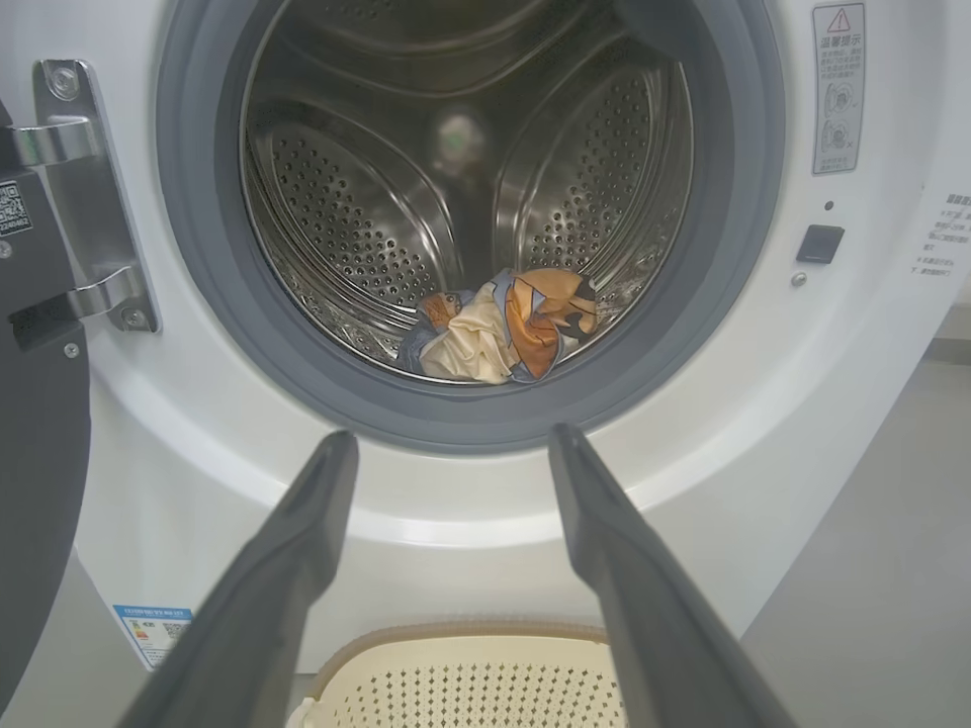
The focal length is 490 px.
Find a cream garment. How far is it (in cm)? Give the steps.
Position in the image: (468, 355)
Edge pixels: (451, 320), (509, 375)
Size in pixels = sqrt((509 - 451)^2 + (375 - 320)^2) = 80 px
Actual size ≈ 6.5 cm
Distance = focal length * actual size / size in pixels = 490 * 6.5 / 80 = 39.8 cm
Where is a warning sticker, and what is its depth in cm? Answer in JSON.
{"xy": [836, 94], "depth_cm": 23.9}
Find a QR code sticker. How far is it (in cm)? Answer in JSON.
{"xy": [5, 203], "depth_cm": 19.4}
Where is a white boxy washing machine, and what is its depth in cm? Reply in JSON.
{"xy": [163, 190], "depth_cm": 24.8}
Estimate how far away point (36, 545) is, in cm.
23.3
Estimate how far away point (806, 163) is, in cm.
25.7
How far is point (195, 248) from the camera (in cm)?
26.5
